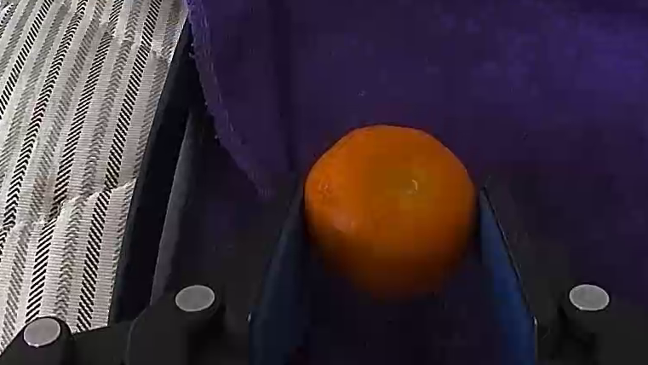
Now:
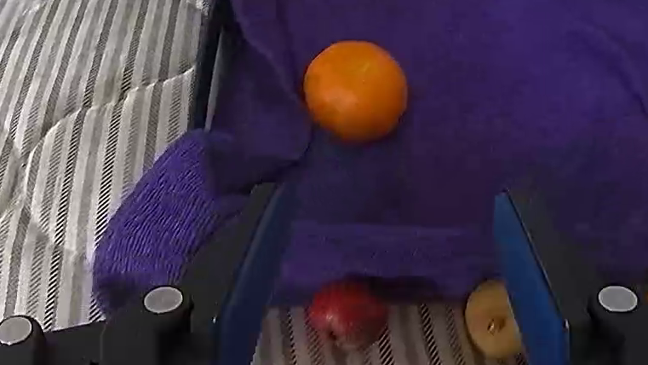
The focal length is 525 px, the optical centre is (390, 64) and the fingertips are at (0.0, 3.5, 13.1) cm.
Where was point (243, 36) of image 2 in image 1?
[215, 129]
